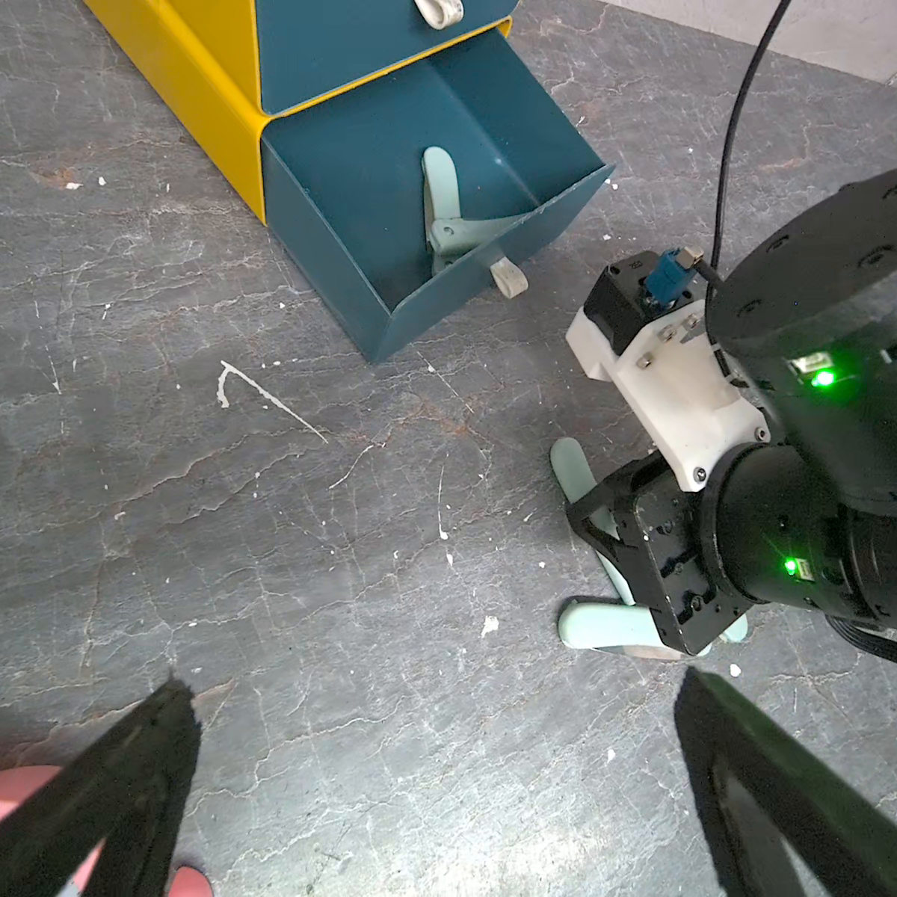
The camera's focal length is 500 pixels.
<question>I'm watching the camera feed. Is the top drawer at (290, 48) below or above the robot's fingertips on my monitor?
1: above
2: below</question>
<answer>1</answer>
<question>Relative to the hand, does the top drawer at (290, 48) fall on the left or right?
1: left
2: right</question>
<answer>1</answer>
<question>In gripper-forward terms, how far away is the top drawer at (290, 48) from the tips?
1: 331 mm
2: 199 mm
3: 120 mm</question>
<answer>2</answer>
